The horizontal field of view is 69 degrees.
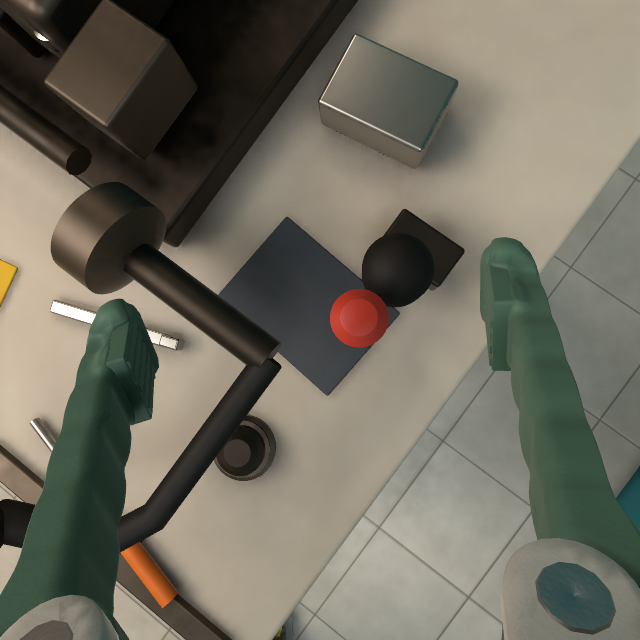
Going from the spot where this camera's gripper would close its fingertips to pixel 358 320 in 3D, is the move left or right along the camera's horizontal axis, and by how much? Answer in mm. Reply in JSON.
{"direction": "right", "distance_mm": 24}

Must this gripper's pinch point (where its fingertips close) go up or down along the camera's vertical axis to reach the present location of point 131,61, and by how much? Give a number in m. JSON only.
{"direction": "up", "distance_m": 0.228}

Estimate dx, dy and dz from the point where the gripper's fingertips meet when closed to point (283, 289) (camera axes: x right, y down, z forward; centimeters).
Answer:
(-4.0, -3.1, 37.6)

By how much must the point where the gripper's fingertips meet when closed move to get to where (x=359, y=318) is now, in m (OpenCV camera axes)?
(0.024, 0.004, 0.068)

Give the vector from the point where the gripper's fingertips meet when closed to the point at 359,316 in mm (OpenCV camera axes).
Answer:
(24, 3, 68)

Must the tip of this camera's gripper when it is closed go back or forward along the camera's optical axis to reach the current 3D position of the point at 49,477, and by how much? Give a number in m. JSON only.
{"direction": "back", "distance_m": 0.073}

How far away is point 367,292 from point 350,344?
1.17 inches

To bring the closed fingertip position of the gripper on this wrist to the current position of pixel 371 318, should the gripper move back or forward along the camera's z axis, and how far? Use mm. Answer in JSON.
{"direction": "forward", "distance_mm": 69}

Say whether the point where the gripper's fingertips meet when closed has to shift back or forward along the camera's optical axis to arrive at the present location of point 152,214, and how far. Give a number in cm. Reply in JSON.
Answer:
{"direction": "forward", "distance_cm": 25.4}

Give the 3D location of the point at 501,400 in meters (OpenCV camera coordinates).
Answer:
(0.502, 0.222, 1.281)

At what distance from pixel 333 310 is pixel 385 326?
0.029m

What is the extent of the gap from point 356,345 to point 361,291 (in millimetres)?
29

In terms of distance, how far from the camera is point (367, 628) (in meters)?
1.278

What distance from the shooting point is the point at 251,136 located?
1.804ft

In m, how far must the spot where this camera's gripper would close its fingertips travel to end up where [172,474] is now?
0.306

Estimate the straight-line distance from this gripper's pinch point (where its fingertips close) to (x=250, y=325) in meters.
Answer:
0.247

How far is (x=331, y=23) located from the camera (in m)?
0.544

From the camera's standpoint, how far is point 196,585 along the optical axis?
0.548m

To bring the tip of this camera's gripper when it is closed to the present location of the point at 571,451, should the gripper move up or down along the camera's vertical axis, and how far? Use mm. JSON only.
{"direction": "down", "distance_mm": 30}

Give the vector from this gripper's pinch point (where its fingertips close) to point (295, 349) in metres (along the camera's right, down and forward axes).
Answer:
(-0.026, 0.040, 0.371)
